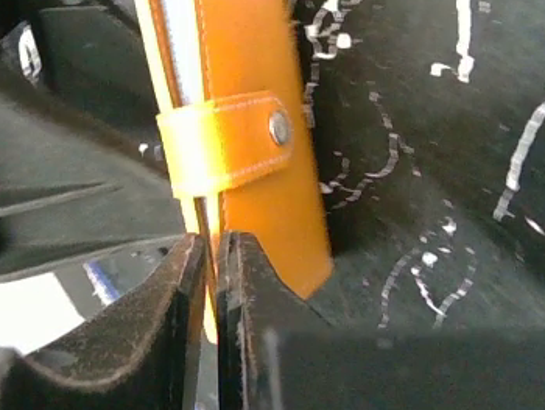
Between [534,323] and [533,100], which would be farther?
[534,323]

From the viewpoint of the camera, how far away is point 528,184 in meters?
0.162

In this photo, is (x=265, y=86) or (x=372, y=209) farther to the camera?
(x=372, y=209)

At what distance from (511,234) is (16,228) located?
143 millimetres

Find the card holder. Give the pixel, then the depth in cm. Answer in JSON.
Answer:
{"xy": [239, 58], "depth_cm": 16.3}

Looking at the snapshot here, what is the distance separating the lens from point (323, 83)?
0.204 metres

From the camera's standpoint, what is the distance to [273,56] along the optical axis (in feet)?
0.597

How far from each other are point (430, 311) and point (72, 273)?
0.915 ft

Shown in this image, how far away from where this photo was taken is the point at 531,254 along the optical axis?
0.548 ft

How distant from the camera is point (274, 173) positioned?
0.176 metres

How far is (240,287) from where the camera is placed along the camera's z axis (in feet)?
0.337

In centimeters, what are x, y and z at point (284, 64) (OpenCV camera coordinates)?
(0.4, -4.4, 18.8)

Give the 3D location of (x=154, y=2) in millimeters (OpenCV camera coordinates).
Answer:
(-29, -50, 148)

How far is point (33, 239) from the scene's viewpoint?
18.4cm

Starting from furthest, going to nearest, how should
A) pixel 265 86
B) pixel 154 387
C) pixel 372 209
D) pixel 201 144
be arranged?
pixel 372 209 → pixel 265 86 → pixel 201 144 → pixel 154 387

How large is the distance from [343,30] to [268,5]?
1.05 inches

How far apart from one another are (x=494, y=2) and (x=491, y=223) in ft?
0.195

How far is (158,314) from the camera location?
3.54 inches
